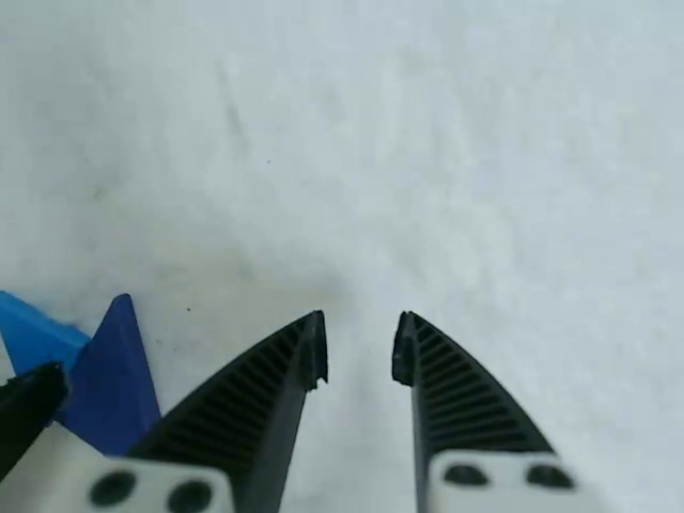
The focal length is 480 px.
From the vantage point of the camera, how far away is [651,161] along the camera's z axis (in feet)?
0.460

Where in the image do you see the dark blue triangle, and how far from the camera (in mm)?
[107,375], 154 mm

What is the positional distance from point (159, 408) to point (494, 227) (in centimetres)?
12.3

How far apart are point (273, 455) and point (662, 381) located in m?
0.123

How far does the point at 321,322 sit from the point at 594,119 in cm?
9.8

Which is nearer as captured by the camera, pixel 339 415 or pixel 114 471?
pixel 114 471

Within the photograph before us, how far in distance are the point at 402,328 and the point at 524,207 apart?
0.055 m

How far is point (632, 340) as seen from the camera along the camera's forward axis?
0.147 meters

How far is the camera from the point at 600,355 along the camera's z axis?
0.148 m

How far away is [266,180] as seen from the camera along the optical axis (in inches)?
5.87

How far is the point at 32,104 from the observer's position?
152mm

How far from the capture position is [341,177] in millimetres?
147

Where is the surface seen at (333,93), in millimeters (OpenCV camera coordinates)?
(-6, -49, 144)

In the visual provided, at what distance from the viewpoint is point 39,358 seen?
0.154 m

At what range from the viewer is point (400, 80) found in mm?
143

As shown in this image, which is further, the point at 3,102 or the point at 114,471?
the point at 3,102

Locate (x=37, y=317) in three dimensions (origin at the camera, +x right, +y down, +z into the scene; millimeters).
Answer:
(-101, 19, 154)
